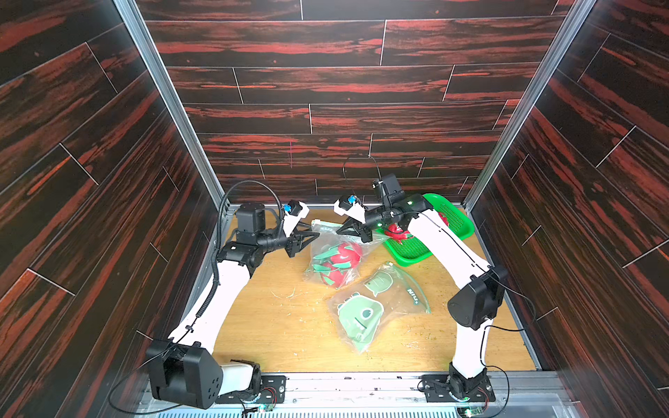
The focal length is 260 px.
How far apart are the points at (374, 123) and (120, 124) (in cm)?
75.9
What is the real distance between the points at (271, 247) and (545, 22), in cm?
97.7
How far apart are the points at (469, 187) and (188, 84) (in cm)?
119.4
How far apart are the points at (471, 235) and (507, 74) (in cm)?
54.8
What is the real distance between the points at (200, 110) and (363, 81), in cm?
57.0
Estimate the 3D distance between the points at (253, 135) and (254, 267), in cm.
60.1
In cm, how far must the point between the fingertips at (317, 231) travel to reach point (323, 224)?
2.6
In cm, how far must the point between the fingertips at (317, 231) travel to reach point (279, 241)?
12.6
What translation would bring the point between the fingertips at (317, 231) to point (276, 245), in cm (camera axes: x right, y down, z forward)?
-9.8, 3.7, -8.3
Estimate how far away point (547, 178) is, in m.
0.795
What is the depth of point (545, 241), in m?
0.804
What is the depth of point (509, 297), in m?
0.985
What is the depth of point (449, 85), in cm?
82.8
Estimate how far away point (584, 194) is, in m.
0.676
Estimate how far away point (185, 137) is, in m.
0.950
